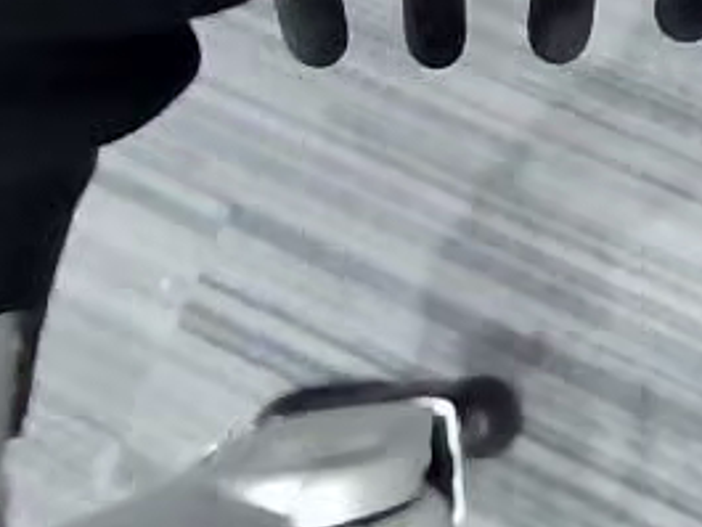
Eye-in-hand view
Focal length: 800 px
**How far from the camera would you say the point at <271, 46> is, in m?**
0.610 m

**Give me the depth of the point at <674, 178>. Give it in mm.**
533 mm

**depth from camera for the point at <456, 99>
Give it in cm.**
57.3 cm

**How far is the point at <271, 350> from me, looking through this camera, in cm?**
60.4 cm

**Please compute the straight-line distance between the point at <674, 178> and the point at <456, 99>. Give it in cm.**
16.5 cm

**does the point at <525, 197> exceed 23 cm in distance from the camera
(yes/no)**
yes

